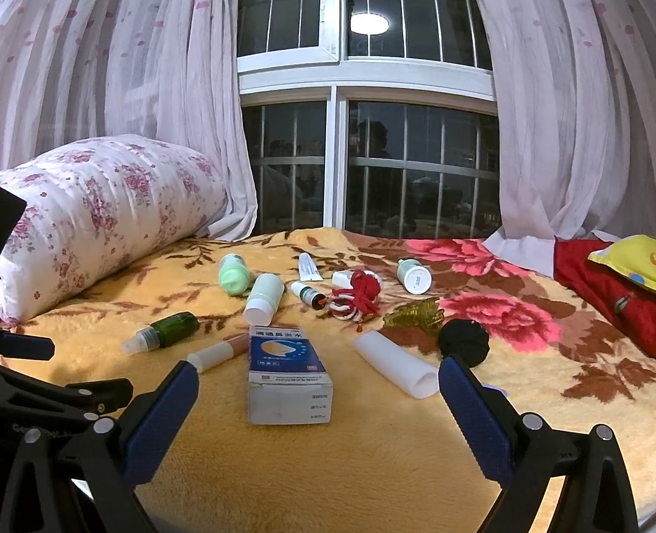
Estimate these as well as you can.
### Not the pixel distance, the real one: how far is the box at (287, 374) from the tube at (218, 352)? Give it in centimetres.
Roughly 10.0 cm.

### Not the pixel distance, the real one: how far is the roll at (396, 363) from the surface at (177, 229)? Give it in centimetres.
Roughly 57.8 cm.

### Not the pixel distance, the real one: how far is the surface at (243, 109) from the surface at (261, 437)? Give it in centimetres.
Roughly 92.1 cm.

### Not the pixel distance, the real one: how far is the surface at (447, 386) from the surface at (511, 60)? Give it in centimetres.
Roughly 74.9 cm.

